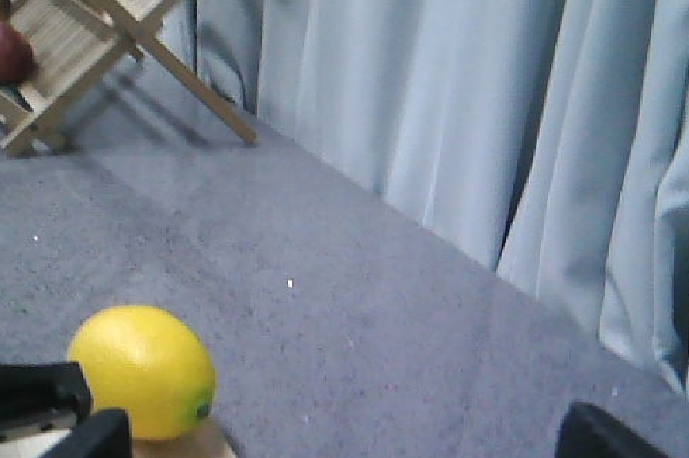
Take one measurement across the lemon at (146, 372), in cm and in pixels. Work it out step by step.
Physical size ≈ 7.7 cm
Edge pixels: (113, 306), (178, 434)
Size in the image = √((178 − 113)² + (434 − 306)²) = 144 px
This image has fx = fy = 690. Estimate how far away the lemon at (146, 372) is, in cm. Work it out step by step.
Distance = focal length × physical size ÷ size in the image = 690 × 7.7 ÷ 144 = 36.9 cm
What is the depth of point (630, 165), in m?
0.51
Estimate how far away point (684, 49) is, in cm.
45.2
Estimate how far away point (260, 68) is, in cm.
96.1
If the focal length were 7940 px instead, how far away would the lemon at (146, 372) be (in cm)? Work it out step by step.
Distance = focal length × physical size ÷ size in the image = 7940 × 7.7 ÷ 144 = 424.6 cm
